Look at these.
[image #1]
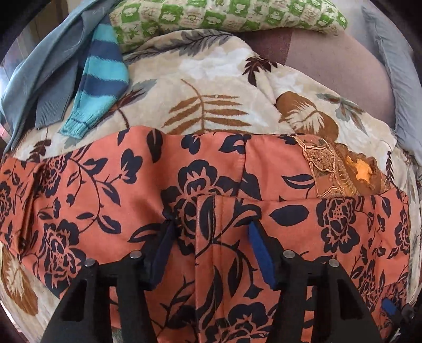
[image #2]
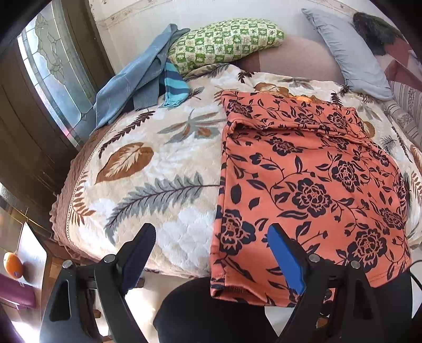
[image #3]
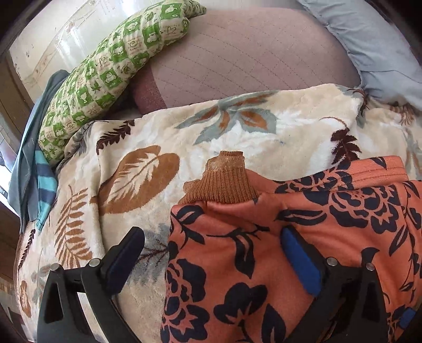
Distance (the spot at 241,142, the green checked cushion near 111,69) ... 0.287 m
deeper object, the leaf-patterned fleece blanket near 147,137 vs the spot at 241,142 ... the leaf-patterned fleece blanket near 147,137
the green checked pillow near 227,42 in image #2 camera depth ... 0.458 m
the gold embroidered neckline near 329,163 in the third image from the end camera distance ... 0.141 m
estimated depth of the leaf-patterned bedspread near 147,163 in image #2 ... 0.322 m
